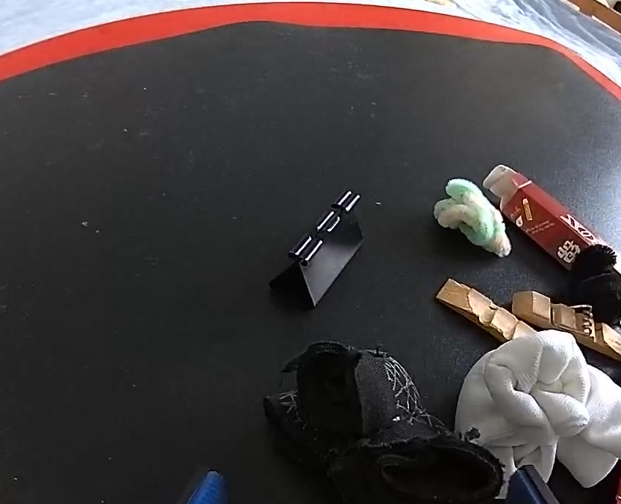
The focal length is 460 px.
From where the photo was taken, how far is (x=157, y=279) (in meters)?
0.164

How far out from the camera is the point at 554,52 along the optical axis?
0.440 m

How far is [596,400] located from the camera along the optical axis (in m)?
0.112

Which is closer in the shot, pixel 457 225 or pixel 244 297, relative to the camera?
pixel 244 297

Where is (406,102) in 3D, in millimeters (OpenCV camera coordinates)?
(57, -97, 277)

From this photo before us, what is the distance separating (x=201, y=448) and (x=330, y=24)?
1.184ft

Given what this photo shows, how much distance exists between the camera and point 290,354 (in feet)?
0.484

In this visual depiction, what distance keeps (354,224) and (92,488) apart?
0.422ft

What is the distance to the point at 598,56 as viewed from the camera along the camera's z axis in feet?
2.161

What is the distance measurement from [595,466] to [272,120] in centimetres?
22.0

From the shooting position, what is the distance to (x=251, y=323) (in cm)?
15.5

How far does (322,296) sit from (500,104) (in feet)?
0.748

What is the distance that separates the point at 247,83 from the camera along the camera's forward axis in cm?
27.4

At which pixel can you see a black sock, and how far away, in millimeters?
[376, 430], 103 millimeters

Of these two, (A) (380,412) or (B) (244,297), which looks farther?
(B) (244,297)

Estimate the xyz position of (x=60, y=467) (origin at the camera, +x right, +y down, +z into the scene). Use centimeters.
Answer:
(-7.8, 5.9, 11.4)

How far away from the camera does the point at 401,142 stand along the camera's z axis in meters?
0.242

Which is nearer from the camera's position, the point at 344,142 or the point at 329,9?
the point at 344,142
